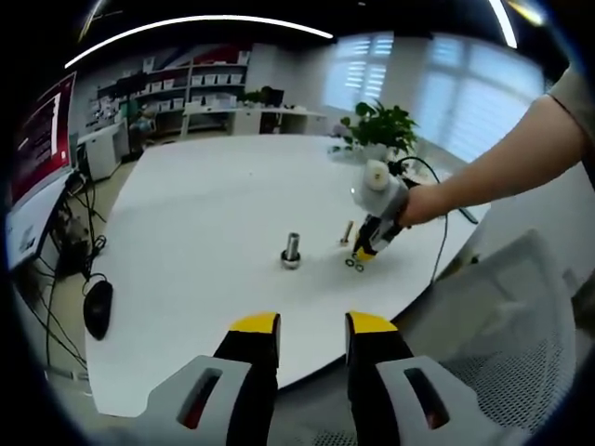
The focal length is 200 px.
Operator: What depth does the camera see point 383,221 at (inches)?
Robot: I'd estimate 12.4 inches.
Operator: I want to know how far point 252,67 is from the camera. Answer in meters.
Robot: I'd say 4.051 meters.
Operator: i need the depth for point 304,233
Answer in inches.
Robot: That's 17.3 inches.
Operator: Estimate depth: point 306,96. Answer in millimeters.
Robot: It's about 4394 millimeters away.
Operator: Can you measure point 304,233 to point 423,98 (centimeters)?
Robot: That's roughly 296.1 centimeters.
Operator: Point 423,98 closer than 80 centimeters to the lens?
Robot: no
